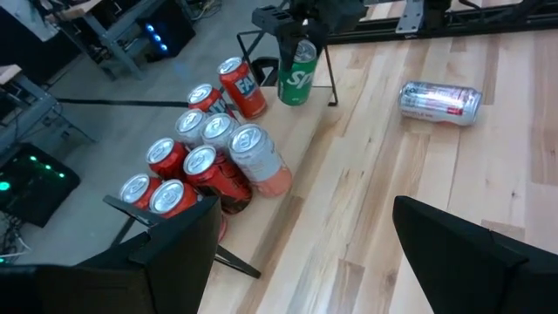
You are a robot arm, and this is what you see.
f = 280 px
Always grabbing the rightmost remaining item in view, which of the green aluminium can located at (295, 78) or the silver can located at (437, 103) gets picked second? the green aluminium can
Suppose the picture is shown in a mirror. Does the silver can located at (437, 103) then appear on the left? yes
